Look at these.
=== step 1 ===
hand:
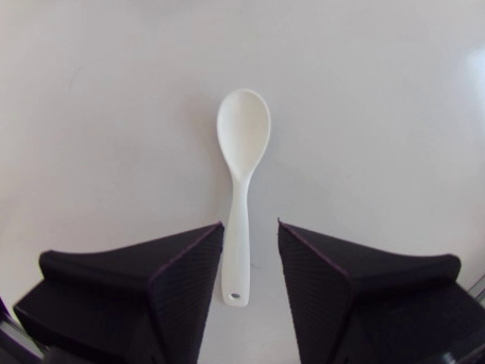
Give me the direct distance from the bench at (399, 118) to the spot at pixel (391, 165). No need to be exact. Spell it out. one inch
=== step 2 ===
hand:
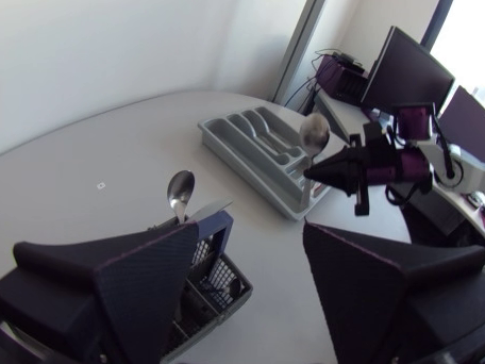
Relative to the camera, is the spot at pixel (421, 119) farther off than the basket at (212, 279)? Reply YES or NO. NO
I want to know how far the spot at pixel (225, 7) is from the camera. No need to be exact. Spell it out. twenty-eight inches
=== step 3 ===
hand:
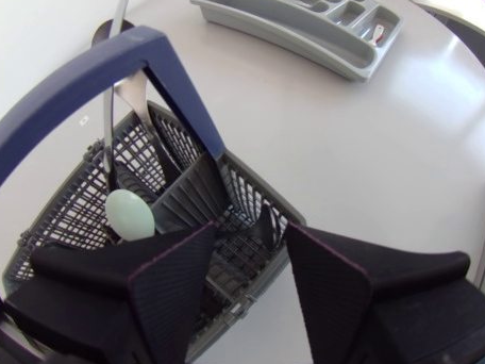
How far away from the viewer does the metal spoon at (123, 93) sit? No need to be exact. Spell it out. six inches
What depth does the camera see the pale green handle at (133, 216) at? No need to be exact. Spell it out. five inches
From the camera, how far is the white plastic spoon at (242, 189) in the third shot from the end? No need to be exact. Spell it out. five inches
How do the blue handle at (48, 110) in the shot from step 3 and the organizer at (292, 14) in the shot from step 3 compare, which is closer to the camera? the blue handle
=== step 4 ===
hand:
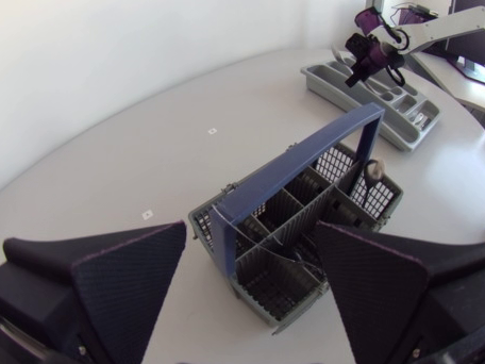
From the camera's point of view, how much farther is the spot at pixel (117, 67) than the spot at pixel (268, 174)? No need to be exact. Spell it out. fifteen inches
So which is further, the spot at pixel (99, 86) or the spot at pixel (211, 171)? the spot at pixel (99, 86)
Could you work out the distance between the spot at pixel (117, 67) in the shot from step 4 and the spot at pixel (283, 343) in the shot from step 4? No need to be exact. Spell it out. twenty-eight inches
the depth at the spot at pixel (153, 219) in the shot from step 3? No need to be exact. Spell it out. five inches
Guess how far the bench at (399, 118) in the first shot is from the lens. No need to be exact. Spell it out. five inches
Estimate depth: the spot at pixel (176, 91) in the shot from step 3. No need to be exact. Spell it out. three inches
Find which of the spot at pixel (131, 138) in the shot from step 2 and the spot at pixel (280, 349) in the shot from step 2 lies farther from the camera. the spot at pixel (131, 138) in the shot from step 2
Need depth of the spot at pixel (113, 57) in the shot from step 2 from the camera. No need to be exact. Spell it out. twenty-one inches
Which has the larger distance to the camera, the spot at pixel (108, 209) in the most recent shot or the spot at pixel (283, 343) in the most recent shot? the spot at pixel (108, 209) in the most recent shot
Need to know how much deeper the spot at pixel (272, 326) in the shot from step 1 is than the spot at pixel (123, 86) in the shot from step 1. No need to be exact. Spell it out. one inch
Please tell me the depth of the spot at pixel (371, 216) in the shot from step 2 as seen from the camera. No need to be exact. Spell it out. twenty-five inches
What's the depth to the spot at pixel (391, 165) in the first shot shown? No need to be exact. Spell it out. five inches
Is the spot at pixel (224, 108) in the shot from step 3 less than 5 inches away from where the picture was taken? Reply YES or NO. NO
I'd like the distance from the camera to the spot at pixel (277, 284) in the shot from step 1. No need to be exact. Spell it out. six inches
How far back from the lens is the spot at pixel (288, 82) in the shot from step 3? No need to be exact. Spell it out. twelve inches
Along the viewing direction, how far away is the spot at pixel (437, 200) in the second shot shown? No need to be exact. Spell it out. sixty-seven inches
